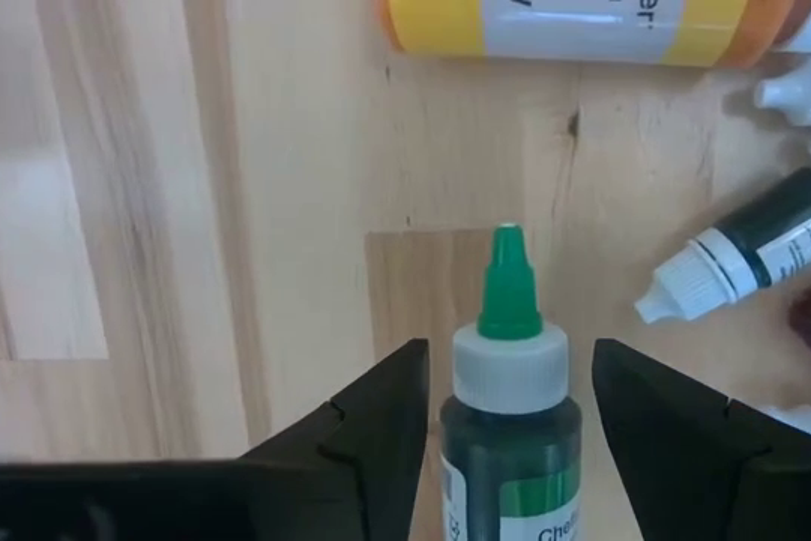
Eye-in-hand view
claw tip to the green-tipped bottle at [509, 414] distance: 1.3 centimetres
